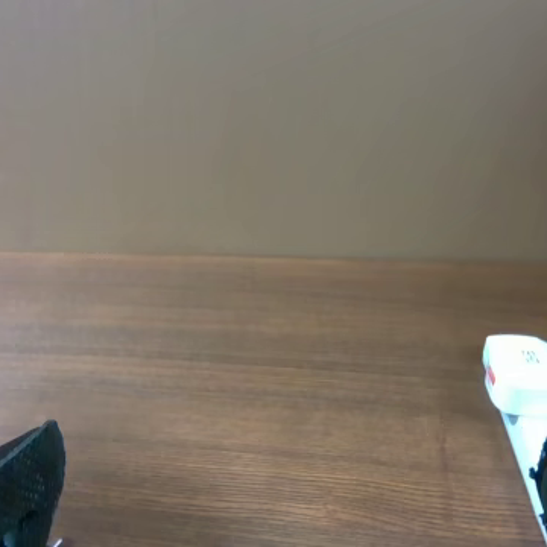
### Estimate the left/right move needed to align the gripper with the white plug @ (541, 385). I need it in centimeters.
I'd say 15.8 cm to the right.

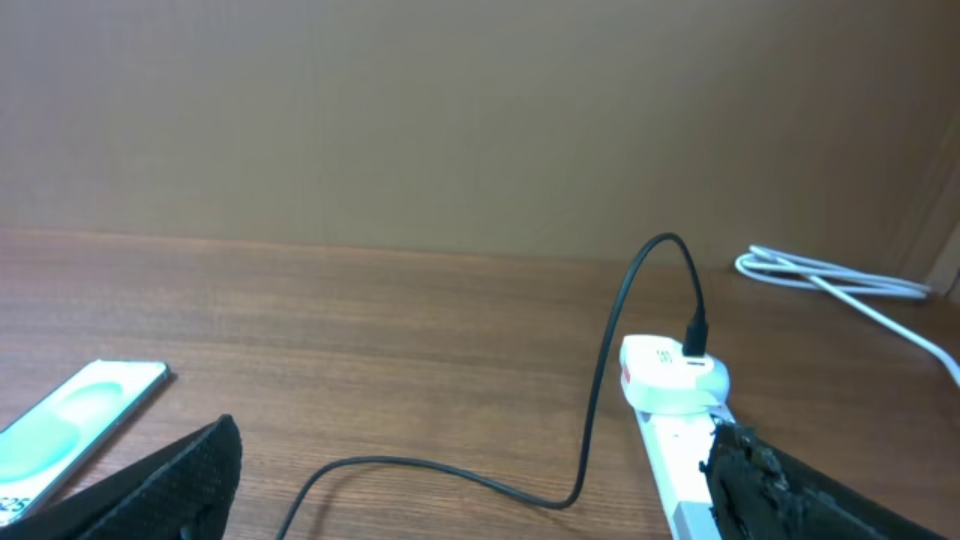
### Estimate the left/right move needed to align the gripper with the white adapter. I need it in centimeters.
I'd say 13.6 cm to the right.

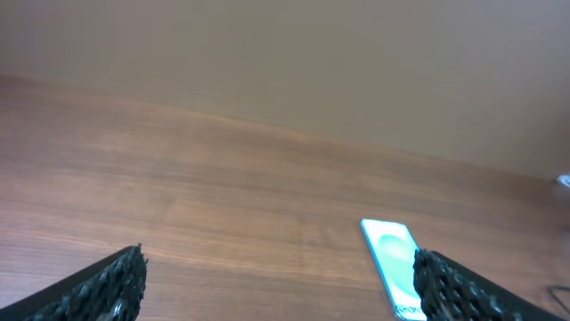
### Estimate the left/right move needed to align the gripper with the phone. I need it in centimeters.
I'd say 13.8 cm to the right.

